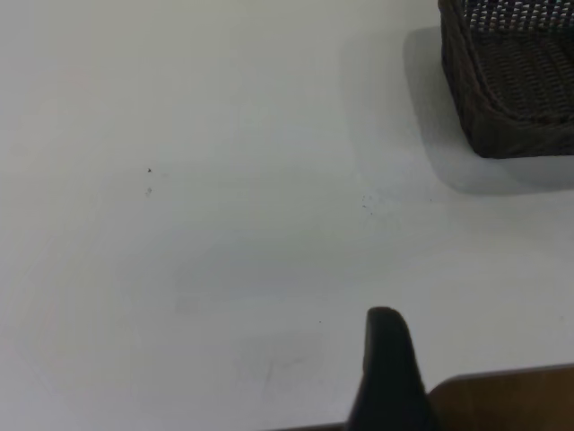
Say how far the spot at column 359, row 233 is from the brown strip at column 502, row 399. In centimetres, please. Around 16.7 cm.
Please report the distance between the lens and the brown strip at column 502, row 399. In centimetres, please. The camera is 40.9 cm from the brown strip at column 502, row 399.
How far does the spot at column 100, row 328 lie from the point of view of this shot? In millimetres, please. About 426 mm from the camera.
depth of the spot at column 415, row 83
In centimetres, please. It's about 54.6 cm away.
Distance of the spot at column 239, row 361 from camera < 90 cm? Yes.
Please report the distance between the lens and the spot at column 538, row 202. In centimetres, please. Around 48.5 cm.
